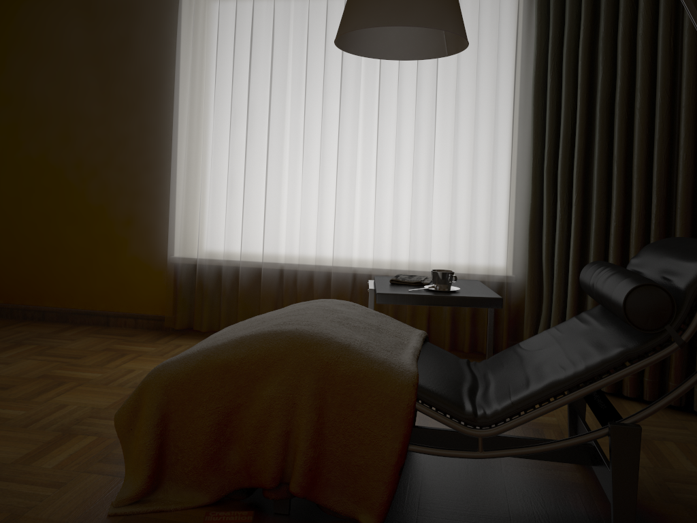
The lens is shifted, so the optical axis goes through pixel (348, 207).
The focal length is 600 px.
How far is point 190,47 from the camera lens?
3693 mm

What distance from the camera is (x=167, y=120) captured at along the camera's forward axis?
3808mm

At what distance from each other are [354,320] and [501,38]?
6.84ft

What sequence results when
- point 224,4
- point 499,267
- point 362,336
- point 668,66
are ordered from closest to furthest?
point 362,336 < point 668,66 < point 499,267 < point 224,4

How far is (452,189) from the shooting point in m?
3.39

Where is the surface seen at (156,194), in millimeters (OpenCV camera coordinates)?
(-1219, -82, 3826)

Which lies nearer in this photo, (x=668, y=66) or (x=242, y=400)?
(x=242, y=400)

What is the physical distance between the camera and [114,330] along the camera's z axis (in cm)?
379

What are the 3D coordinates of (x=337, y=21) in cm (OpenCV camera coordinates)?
(-7, -110, 354)

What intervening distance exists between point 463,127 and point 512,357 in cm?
171

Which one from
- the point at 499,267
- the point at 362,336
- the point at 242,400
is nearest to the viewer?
the point at 242,400

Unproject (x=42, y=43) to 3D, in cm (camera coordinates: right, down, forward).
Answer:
(-202, -108, 396)

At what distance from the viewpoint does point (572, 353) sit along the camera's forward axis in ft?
5.72

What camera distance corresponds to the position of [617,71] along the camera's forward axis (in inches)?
112

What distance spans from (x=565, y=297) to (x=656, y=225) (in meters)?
0.59

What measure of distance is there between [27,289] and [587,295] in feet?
11.4

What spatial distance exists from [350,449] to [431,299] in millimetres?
852

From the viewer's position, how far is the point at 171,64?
3.80 m

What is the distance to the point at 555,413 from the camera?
257cm

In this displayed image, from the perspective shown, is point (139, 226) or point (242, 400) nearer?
point (242, 400)

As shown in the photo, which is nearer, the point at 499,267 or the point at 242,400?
the point at 242,400

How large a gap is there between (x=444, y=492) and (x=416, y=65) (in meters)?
2.34

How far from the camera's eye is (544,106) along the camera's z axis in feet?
10.5
